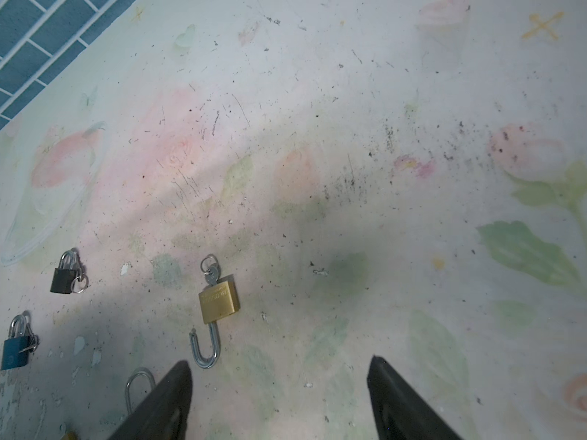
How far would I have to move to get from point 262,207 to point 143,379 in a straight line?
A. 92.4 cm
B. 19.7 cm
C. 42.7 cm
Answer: B
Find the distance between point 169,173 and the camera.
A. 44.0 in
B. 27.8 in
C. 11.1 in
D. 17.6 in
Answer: C
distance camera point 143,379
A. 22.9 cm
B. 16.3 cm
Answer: A
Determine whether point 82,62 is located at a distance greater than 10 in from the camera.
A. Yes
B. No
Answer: A
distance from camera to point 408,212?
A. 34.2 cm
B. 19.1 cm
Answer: B
